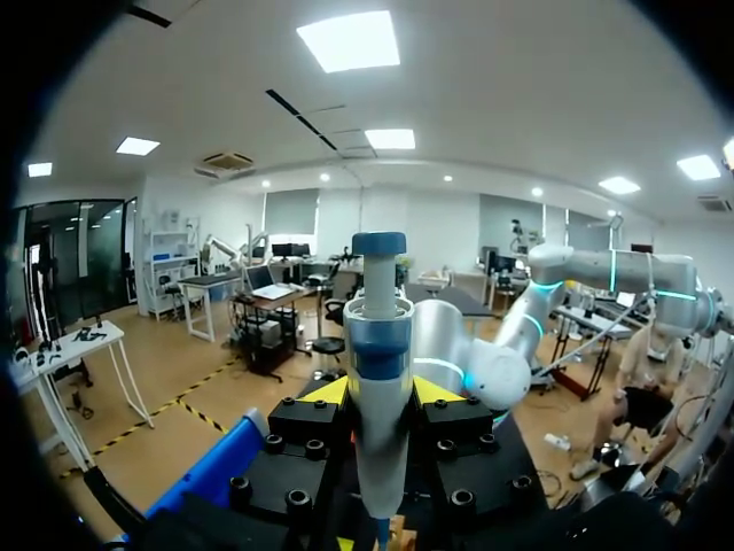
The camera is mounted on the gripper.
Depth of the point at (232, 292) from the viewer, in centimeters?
464.5 centimeters
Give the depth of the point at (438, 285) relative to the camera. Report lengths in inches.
119.9 inches
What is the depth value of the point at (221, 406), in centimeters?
145.0 centimeters
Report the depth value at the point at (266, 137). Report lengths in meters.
2.457 meters
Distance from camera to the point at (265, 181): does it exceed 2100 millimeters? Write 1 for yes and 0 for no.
1
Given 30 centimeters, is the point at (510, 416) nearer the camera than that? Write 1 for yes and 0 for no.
0
